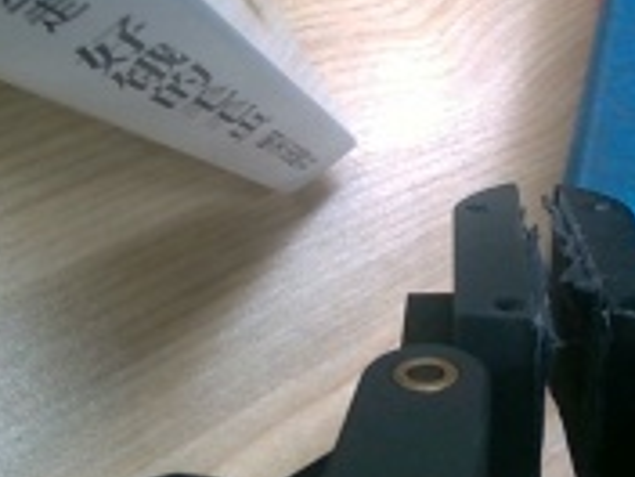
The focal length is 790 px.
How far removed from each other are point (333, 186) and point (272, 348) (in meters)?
0.03

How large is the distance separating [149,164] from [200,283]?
23 mm

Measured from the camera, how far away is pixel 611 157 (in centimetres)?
12.2

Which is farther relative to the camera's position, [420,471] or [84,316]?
[84,316]

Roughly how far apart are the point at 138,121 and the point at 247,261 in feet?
0.19

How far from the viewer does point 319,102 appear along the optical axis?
11.2 centimetres

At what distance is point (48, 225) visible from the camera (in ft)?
0.45

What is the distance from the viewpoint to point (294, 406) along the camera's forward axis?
0.13 metres

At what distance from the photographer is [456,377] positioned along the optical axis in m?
0.07

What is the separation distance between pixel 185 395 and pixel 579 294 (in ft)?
0.23

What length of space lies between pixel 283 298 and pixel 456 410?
7.3cm

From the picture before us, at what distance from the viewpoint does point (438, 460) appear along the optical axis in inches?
2.41

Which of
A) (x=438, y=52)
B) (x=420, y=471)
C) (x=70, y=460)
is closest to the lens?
(x=420, y=471)

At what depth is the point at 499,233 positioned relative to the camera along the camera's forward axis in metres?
0.09

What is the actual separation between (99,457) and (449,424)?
0.08m

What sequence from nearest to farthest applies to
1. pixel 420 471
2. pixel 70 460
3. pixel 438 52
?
pixel 420 471 < pixel 70 460 < pixel 438 52

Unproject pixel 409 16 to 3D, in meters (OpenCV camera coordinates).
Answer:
(0.019, -0.046, 0.160)

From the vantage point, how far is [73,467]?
126mm

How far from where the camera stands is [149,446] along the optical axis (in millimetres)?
128

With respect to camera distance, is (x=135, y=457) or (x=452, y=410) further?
(x=135, y=457)

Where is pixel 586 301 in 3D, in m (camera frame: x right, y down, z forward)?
(0.029, 0.007, 0.081)

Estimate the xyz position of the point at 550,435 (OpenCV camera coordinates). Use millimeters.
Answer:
(41, 34, 132)
